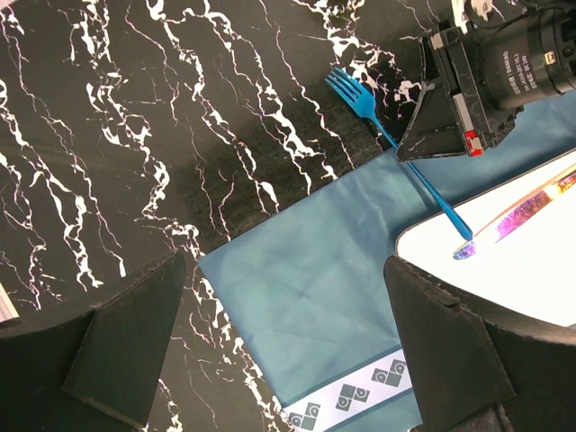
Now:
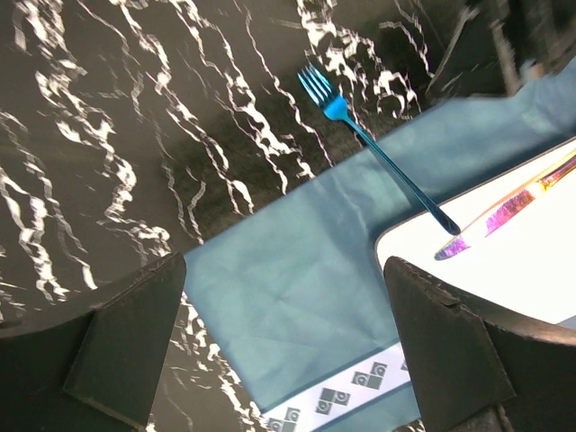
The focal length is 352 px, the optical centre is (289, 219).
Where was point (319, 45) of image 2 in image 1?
[343, 56]
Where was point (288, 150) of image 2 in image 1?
[312, 153]
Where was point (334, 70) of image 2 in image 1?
[357, 78]
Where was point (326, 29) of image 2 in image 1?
[349, 41]
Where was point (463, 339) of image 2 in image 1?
on the gripper
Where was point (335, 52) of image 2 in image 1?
[358, 63]
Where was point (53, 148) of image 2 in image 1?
[96, 150]
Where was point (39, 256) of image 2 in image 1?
[79, 250]
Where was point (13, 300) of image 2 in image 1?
[51, 290]
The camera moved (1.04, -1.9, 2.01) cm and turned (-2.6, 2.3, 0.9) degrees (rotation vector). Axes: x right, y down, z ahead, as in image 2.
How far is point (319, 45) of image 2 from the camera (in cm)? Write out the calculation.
Same point in image 1: (343, 56)
Lens distortion: small
Corrected for the turn = (343, 56) rotated by (2.6, -2.3, -0.9) degrees = (327, 36)
Disparity in y = 36 - 45 = -9 px, too small to triangulate
Estimated depth ~ 35.0 cm
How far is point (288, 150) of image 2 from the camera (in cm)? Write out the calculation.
Same point in image 1: (312, 153)
Lens distortion: small
Corrected for the turn = (312, 153) rotated by (2.6, -2.3, -0.9) degrees = (297, 136)
Disparity in y = 136 - 150 = -14 px
Pixels from centre = 136 - 219 = -83 px
Depth = (focal length * move down - pixels from centre * move ahead) / disparity = (352 * (-1.9) - (-83) * 2.01) / (-14) = (-668.8 - (-166.83)) / (-14) = -501.97 / (-14) = 35.9 cm
